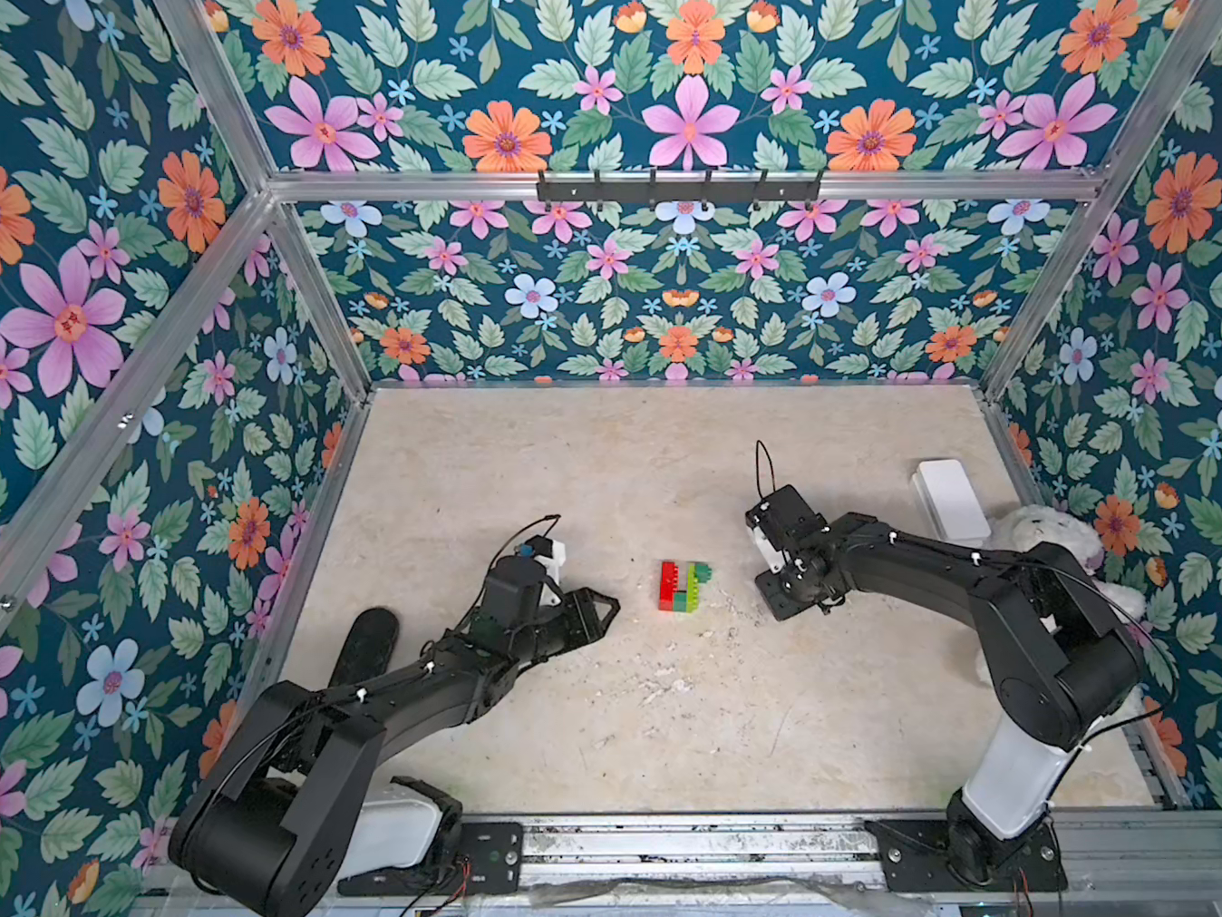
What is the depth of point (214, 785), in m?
0.440
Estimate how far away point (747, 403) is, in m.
1.205
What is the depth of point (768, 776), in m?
0.811
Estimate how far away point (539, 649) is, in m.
0.762
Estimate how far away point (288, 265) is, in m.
1.024
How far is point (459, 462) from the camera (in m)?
1.121
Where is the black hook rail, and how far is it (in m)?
(547, 191), 0.931 m
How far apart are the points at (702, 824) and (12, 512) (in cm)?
76.4
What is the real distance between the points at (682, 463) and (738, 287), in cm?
30.9
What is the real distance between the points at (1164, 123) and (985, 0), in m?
0.306
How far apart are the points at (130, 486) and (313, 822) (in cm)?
51.4
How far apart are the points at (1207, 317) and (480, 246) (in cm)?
97.6
